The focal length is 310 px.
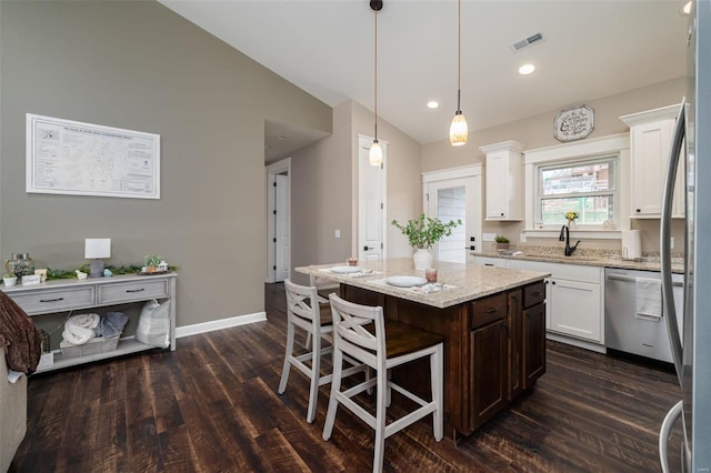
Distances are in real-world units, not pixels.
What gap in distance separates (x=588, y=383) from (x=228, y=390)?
2790 millimetres

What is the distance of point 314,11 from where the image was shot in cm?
308

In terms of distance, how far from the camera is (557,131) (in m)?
3.84

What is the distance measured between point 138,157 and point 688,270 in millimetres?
4043

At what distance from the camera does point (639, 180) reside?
3008 mm

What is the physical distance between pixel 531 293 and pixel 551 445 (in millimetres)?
896

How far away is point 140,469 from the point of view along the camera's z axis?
161 cm

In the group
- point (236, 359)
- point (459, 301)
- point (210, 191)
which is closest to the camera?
point (459, 301)

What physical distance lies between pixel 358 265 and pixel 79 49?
3.33m

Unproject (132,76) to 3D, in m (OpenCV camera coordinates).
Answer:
(-2.30, -1.65, 3.22)

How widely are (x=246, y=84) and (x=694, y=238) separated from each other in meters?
4.35

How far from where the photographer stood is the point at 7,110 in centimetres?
268

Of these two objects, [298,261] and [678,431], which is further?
[298,261]

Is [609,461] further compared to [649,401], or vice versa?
[649,401]

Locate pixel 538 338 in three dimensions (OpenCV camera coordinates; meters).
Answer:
(1.33, 0.74, 2.27)

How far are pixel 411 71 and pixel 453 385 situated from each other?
3.37m

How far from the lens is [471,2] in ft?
8.82

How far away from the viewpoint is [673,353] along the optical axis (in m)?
0.81

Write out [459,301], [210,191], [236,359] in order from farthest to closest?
[210,191]
[236,359]
[459,301]

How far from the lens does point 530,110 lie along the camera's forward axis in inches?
156

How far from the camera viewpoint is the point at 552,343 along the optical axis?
3291 mm

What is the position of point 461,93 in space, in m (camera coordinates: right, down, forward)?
(1.32, -1.77, 3.87)
